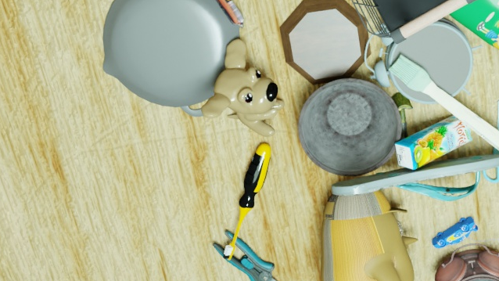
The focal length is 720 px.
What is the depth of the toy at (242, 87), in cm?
100.9
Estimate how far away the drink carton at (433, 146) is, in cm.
102.8
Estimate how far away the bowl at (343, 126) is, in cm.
103.4
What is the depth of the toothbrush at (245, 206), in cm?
109.0
